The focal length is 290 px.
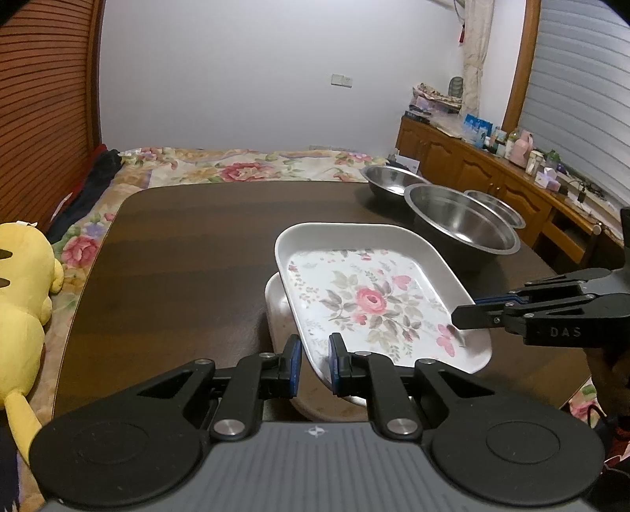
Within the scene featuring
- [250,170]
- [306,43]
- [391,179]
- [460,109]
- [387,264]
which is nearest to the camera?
[387,264]

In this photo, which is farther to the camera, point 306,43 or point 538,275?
point 306,43

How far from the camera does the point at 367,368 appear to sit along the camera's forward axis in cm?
10.1

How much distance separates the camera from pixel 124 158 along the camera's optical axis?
39.60 inches

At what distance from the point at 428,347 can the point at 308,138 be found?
225.2cm

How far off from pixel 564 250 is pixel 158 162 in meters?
1.920

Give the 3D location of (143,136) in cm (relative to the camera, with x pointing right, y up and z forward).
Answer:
(-128.7, 100.9, 170.9)

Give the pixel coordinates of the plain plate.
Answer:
[277, 310]

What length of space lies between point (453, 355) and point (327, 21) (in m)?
2.310

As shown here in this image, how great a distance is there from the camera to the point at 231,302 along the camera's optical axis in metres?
0.254

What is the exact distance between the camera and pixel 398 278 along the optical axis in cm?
23.1

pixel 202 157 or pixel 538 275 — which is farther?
pixel 202 157

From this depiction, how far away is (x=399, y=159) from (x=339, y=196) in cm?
198.1

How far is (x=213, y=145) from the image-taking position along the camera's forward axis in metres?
1.945

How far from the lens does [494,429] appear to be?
0.052 m

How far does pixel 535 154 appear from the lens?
124.3 cm

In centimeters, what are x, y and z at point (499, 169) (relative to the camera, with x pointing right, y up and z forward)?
(101.9, 58.6, 135.2)

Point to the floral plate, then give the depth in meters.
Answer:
(370, 299), 0.208 meters

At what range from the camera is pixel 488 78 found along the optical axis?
5.286 ft
